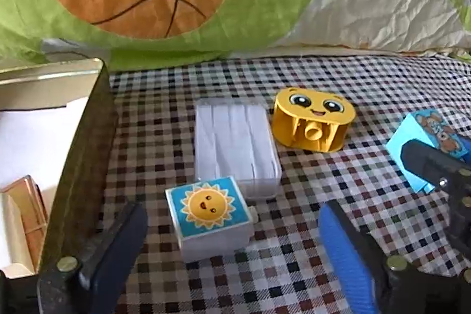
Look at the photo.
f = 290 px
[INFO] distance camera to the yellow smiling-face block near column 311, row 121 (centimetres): 20.3
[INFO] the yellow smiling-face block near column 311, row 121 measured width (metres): 0.055
